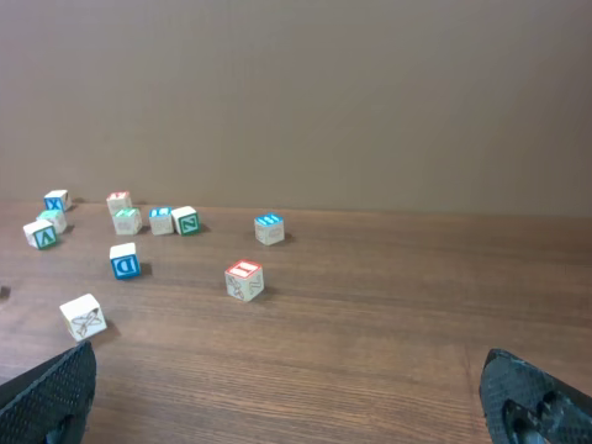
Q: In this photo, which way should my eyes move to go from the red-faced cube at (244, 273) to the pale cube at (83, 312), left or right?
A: left
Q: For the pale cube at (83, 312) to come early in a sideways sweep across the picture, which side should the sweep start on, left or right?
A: left
